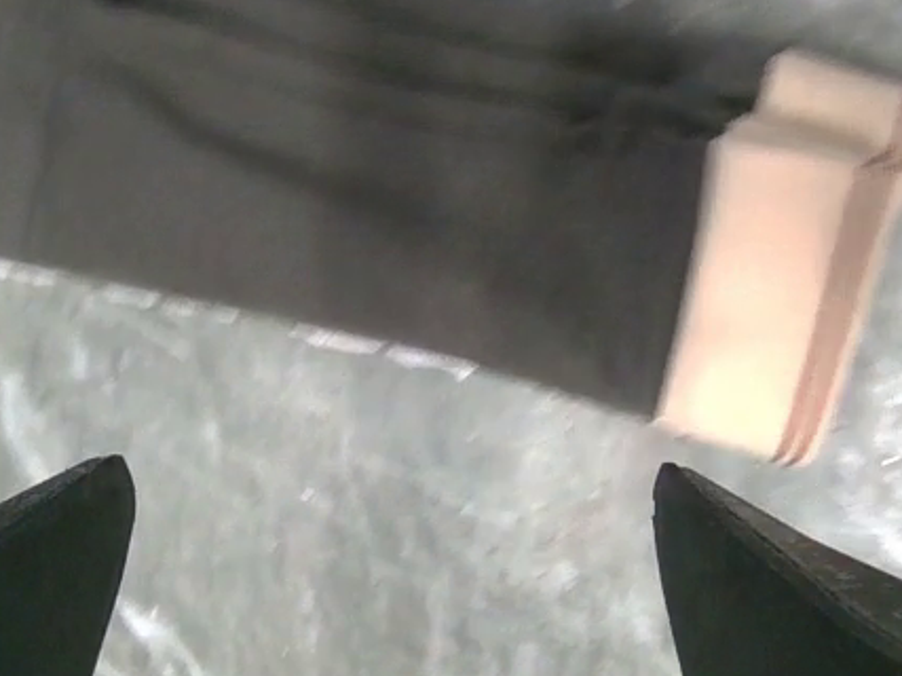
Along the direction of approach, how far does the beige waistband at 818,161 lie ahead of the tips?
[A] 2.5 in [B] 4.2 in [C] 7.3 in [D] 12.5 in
A
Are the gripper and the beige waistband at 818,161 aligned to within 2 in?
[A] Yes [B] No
B
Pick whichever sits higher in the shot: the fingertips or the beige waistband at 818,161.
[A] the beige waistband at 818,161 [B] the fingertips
A
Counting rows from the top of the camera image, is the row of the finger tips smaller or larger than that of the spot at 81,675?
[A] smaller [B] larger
A
